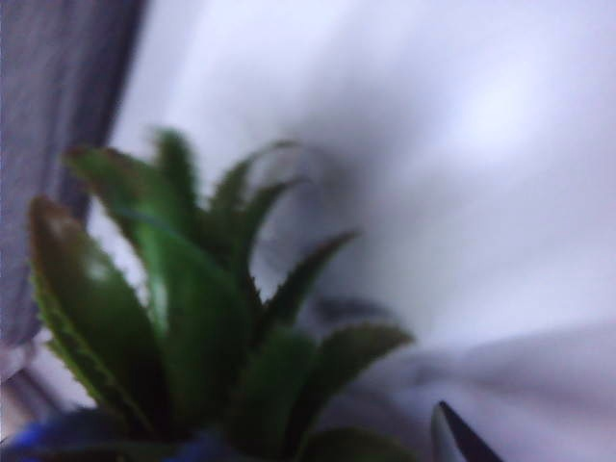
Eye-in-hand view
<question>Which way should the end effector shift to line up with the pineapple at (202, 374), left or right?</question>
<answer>left</answer>
